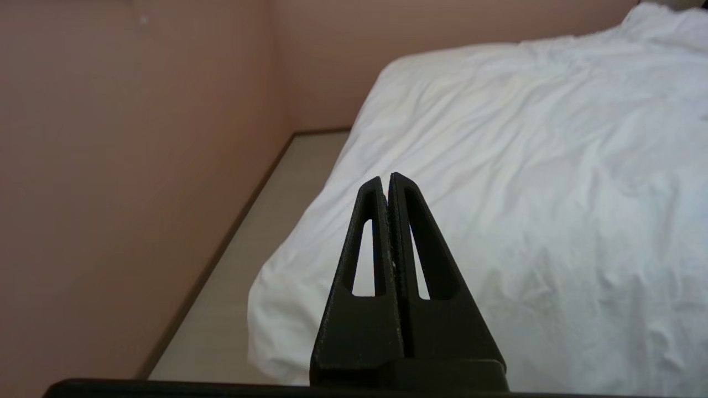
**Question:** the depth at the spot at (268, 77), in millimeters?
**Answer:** 2426 mm

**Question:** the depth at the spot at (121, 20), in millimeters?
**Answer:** 1160 mm

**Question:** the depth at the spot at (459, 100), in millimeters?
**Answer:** 1019 mm

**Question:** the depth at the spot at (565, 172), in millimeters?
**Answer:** 606 mm

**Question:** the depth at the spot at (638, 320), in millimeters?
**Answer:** 461 mm

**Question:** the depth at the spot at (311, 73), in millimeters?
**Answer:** 2765 mm

